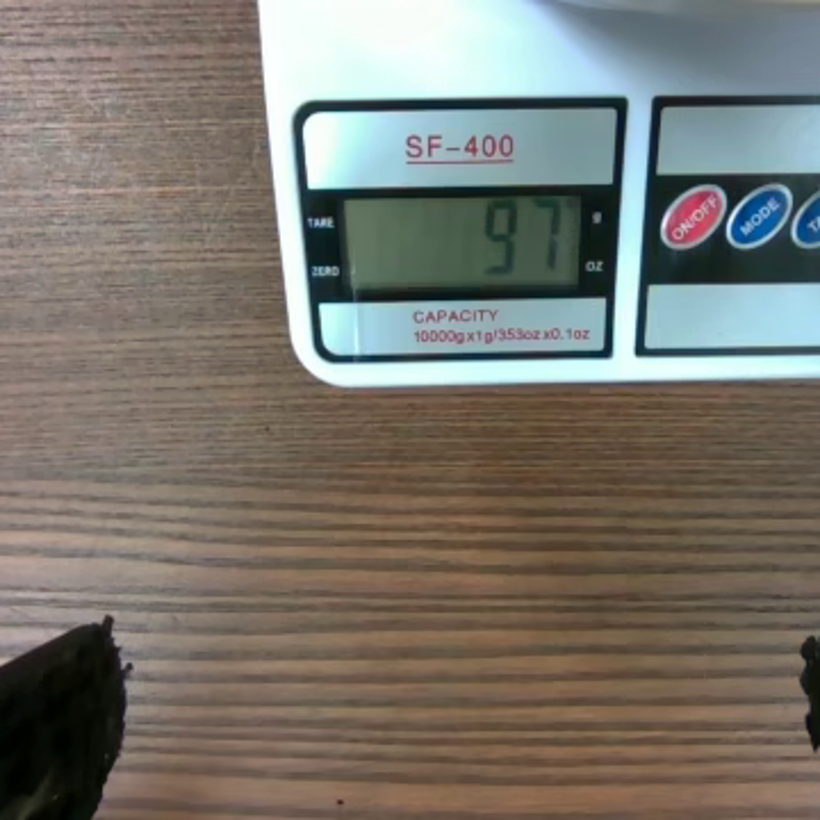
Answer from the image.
[request] Does reaching the scale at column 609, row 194 mean moving the hand left or right?
[reply] Right.
[request] how much distance between gripper fingers and the display
Round it.
[reply] 4 inches.
[request] Depth reading at the scale? Round it.
[reply] 6 inches.
